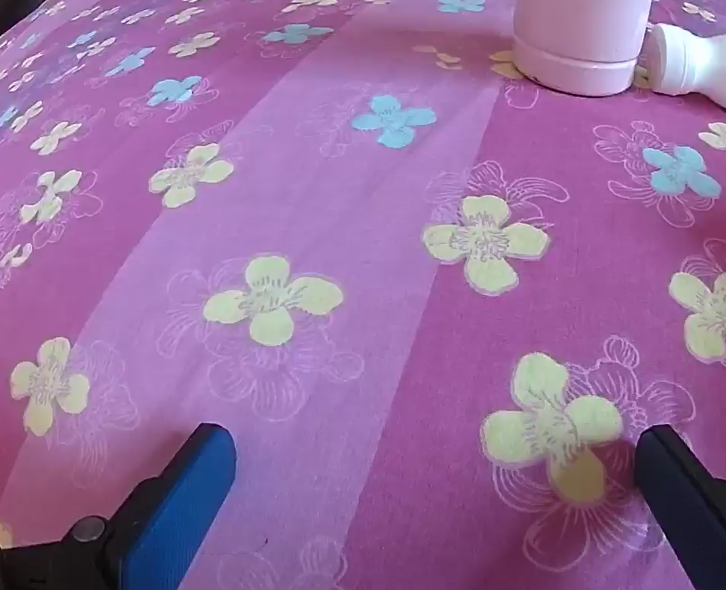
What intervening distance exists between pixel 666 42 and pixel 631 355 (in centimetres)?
16.6

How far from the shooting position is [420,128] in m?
0.19

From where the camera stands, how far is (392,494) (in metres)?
0.10

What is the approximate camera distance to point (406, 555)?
0.314ft

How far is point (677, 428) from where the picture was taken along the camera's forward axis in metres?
0.10

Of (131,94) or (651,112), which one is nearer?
(651,112)

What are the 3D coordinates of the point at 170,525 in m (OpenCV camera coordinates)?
(-0.039, 0.044, 0.079)

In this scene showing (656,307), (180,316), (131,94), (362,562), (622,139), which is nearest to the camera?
(362,562)

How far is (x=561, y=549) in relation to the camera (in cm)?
9.0

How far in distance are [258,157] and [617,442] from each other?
0.553 feet

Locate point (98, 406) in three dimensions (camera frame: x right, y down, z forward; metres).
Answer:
(-0.085, 0.034, 0.129)

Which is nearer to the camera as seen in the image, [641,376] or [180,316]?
[641,376]

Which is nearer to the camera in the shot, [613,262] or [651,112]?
[613,262]

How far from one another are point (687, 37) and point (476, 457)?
0.22 metres

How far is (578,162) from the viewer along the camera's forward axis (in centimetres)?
16.6

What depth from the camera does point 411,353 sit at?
12.7 cm

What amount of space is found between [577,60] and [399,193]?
4.40 inches

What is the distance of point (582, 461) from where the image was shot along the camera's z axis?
0.10 metres

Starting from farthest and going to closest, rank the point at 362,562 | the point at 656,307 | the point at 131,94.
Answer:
1. the point at 131,94
2. the point at 656,307
3. the point at 362,562

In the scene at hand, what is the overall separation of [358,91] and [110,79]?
8.10 inches

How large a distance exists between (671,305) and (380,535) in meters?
0.11

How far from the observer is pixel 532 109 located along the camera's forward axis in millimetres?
191

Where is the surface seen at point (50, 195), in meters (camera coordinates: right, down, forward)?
(-0.167, -0.051, 0.203)
